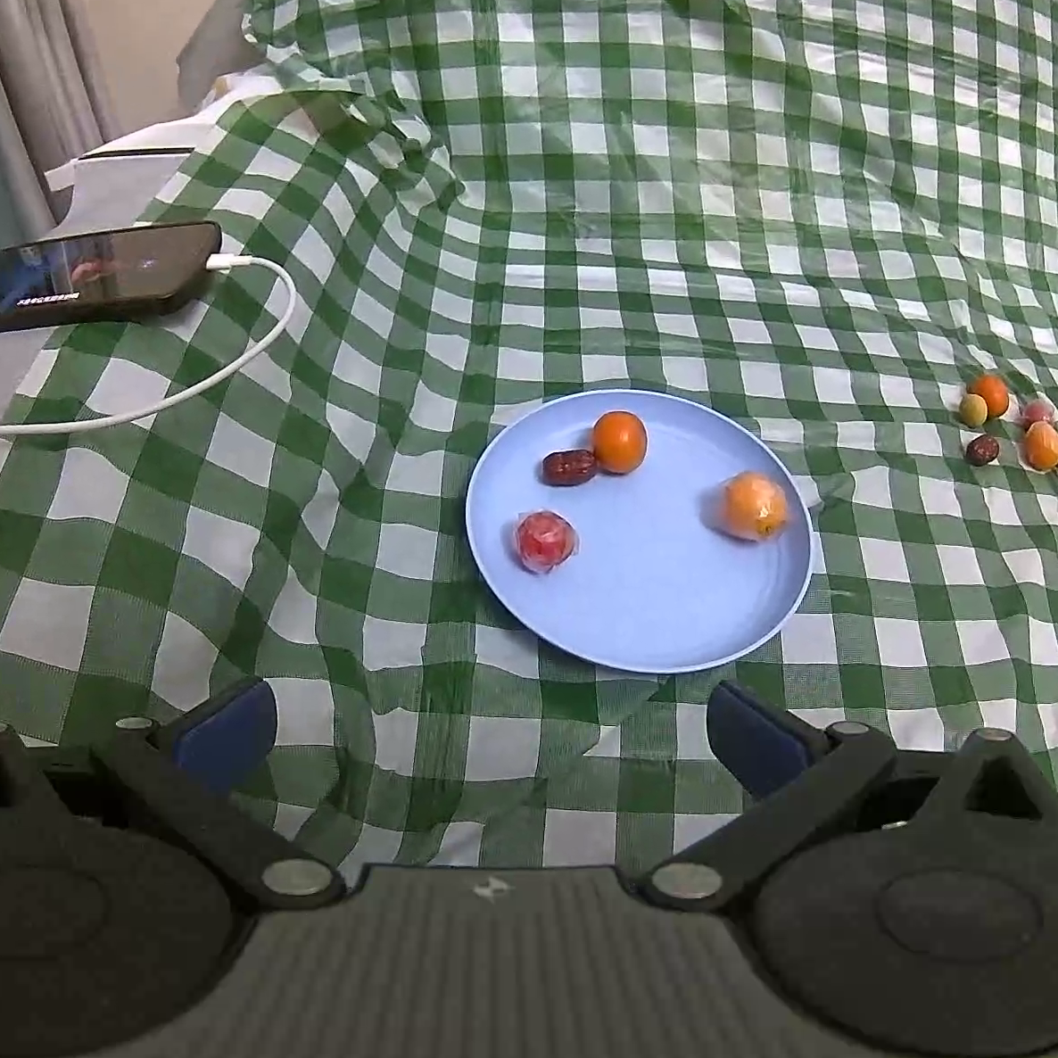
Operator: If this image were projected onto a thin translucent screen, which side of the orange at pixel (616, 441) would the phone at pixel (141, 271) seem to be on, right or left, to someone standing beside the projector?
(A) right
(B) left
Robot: (B) left
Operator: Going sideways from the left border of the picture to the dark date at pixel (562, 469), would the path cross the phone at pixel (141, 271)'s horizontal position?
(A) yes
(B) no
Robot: (A) yes
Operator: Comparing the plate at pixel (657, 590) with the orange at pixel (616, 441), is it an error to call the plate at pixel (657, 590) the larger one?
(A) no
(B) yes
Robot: (A) no
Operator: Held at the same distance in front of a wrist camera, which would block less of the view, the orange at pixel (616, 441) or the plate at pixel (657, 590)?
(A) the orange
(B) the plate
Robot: (A) the orange
